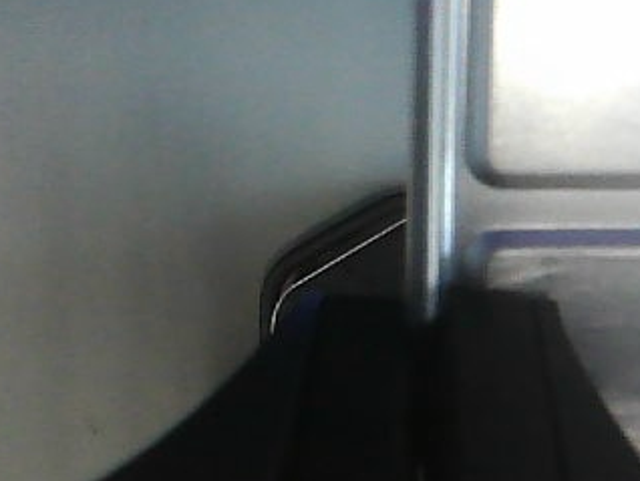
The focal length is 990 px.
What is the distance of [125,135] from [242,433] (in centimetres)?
85.9

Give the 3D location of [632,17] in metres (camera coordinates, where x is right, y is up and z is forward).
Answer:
(0.036, 0.026, 0.111)

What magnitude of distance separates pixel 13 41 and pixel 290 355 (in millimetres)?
926

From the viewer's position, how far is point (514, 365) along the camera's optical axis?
0.099 meters

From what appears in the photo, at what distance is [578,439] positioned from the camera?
0.087 m

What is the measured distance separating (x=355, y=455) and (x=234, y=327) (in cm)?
106.0

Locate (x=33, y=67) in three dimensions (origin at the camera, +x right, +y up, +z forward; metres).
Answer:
(-0.264, 0.161, 0.940)

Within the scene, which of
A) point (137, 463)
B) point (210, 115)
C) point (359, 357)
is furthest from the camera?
point (210, 115)

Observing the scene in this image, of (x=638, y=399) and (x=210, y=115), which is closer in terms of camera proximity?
(x=638, y=399)

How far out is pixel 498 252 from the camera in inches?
4.71

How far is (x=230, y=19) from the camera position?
0.907 metres

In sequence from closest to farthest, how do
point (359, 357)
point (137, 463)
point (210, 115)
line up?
point (137, 463) → point (359, 357) → point (210, 115)

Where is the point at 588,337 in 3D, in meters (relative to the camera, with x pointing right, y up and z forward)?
(0.034, -0.012, 0.124)

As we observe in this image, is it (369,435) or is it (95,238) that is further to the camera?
(95,238)

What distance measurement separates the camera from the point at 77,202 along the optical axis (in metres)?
0.953

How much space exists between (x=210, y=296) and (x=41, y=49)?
0.296 metres

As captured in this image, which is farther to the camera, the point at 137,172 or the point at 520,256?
the point at 137,172

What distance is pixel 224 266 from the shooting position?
1021 mm

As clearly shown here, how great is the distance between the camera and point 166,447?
0.084 meters

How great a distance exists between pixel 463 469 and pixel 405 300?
0.110 ft

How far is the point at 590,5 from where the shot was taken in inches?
4.36

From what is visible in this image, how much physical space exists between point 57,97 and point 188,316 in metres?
0.265

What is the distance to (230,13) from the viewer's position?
0.906 metres
